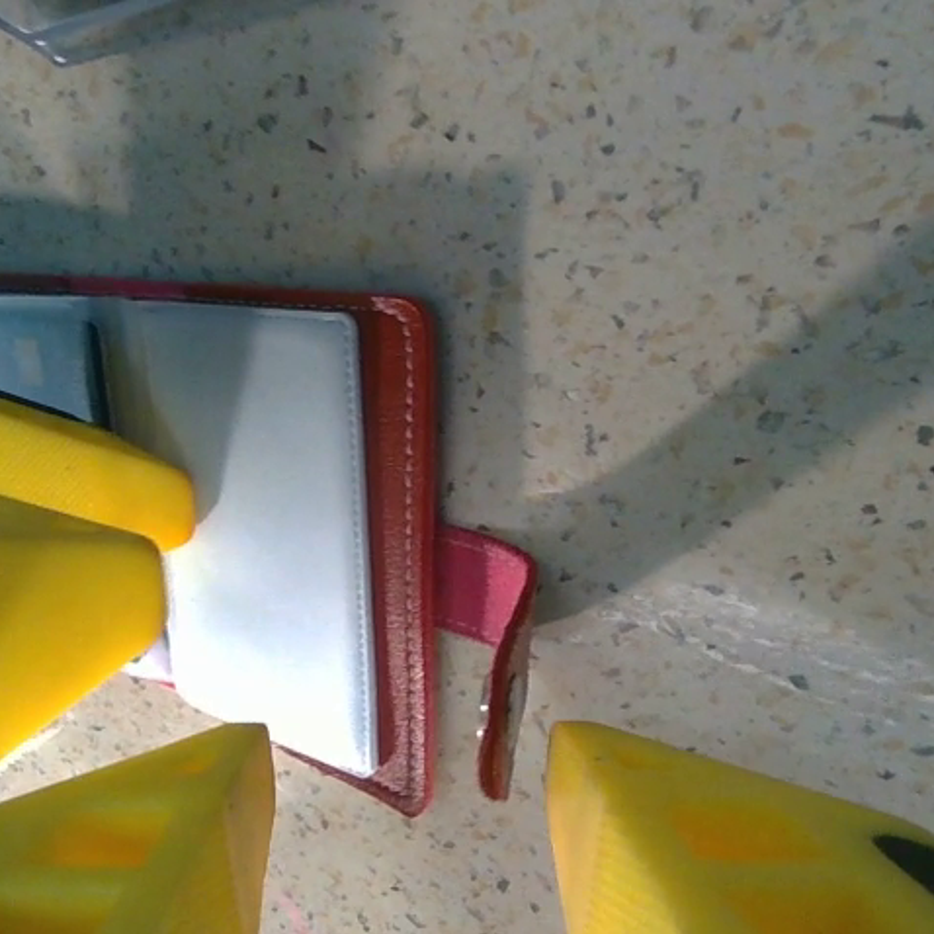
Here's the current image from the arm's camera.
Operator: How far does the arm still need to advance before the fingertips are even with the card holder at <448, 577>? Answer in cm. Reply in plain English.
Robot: The forward offset of the card holder at <448, 577> from the gripper's fingertips along the gripper's pointing direction is 5.0 centimetres.
